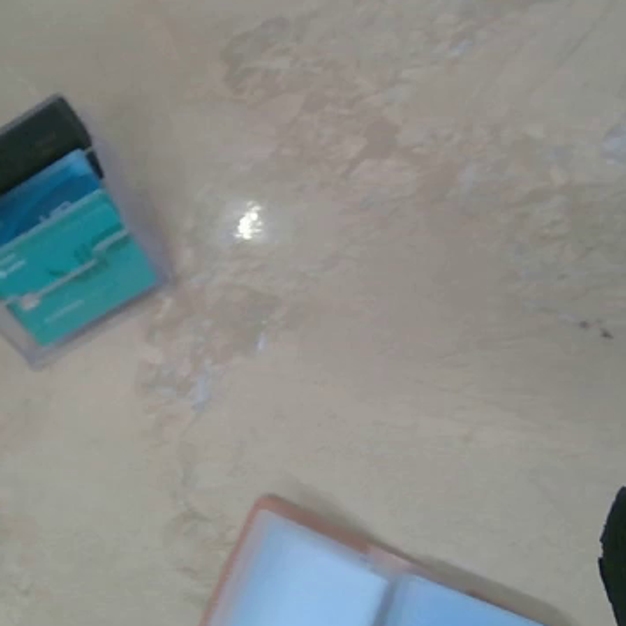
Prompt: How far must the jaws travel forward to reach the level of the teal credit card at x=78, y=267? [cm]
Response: The fingertips would draw level with the teal credit card at x=78, y=267 after a forward move of 29.9 centimeters.

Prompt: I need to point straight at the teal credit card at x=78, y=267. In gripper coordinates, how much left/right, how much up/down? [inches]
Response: The in-plane displacement from the gripper axis to the teal credit card at x=78, y=267 amounts to 4.3 inches left and 4.5 inches down.

